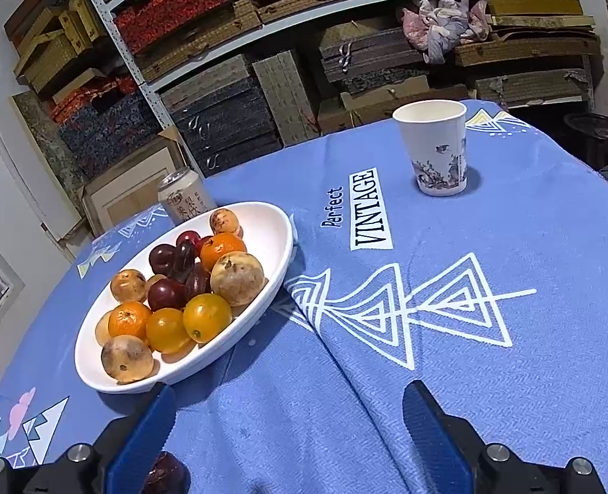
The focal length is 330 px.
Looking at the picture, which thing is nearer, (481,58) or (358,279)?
(358,279)

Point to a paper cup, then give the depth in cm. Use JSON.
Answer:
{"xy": [436, 146], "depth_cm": 27.5}

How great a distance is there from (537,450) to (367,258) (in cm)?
19.3

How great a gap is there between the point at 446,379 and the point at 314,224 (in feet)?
0.699

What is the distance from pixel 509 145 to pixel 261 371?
378 mm

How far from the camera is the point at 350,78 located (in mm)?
1143

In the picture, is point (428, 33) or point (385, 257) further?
point (428, 33)

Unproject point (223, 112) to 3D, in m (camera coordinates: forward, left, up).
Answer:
(1.270, 0.323, 0.571)

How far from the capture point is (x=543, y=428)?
0.112m

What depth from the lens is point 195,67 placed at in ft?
3.731

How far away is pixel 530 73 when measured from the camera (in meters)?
0.921

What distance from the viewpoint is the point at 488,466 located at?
57 mm

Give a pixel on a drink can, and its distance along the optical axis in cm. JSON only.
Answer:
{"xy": [184, 194], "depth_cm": 40.1}

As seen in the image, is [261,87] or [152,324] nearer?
[152,324]

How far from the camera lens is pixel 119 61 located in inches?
59.50

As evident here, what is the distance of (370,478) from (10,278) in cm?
156.3

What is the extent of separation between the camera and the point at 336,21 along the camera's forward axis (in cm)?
108.4

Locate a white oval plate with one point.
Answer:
(273,269)

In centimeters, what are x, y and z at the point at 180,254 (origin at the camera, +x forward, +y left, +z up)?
(31.8, 12.4, -0.6)

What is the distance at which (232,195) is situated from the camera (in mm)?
491
